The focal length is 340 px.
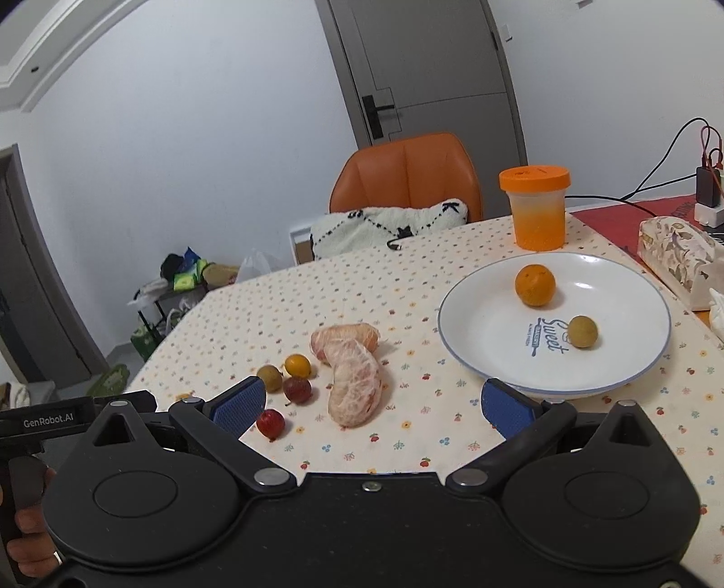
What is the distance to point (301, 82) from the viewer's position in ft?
4.740

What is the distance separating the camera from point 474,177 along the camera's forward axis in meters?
0.822

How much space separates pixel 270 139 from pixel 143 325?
1.479m

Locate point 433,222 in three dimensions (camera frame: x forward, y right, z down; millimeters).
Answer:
(863, 161, -201)

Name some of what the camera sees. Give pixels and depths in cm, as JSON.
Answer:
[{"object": "orange-lidded cup", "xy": [538, 212], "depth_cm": 39.6}, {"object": "white plate", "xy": [633, 362], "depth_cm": 19.1}]

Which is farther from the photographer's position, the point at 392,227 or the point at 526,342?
the point at 392,227

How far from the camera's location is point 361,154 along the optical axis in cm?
102.1

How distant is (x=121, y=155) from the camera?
1552 mm

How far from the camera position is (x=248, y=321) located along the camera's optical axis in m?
0.467

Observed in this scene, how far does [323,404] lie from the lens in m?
0.282

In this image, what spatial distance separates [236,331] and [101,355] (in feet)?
8.577

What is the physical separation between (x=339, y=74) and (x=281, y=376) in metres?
1.620

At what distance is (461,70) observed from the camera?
4.562ft

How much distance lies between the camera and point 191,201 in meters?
1.717

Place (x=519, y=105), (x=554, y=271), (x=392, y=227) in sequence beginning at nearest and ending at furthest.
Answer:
(x=554, y=271) < (x=392, y=227) < (x=519, y=105)

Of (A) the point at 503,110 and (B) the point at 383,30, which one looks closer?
(B) the point at 383,30

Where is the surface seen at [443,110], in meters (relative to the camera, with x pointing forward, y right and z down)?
(1.496, 0.361, -0.952)

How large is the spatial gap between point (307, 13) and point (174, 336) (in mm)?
1706
